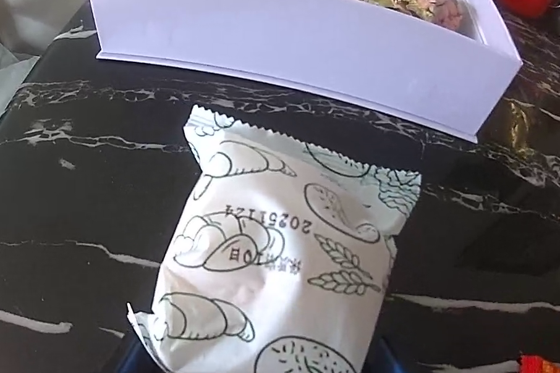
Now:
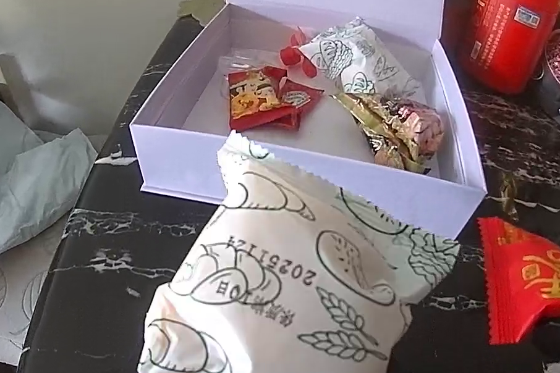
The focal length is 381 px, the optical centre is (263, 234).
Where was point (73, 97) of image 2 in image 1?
[55, 17]
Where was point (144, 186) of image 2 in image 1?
[101, 53]
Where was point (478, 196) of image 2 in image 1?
[510, 68]
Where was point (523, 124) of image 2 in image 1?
[543, 45]
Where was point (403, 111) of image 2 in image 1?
out of view
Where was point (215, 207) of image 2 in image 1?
[182, 72]
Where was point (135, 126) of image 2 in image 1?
out of view
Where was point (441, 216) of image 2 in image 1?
[465, 90]
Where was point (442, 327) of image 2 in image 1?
[469, 229]
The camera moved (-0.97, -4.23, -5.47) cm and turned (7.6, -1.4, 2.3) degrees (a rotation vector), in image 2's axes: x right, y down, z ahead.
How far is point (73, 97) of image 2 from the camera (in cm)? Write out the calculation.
Same point in image 1: (55, 17)
Lens distortion: too large to triangulate
Estimated depth ≈ 70.4 cm
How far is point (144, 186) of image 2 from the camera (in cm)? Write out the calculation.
Same point in image 1: (101, 53)
Lens distortion: too large to triangulate
Estimated depth ≈ 26.2 cm
